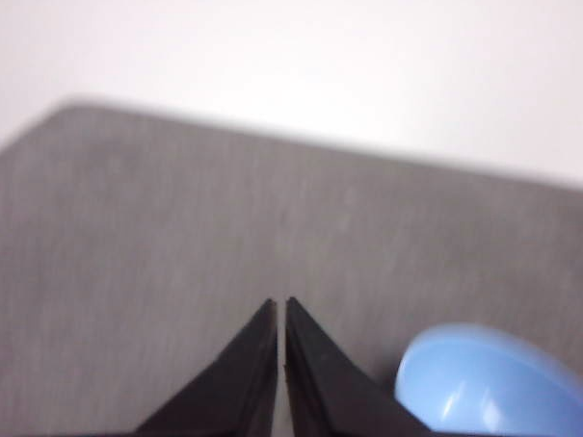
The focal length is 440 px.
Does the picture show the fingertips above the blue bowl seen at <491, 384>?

yes

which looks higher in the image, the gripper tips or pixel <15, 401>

the gripper tips

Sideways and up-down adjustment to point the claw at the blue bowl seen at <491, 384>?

right by 15.0 cm, down by 16.0 cm

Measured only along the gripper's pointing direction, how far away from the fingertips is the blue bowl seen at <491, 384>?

14.7 cm

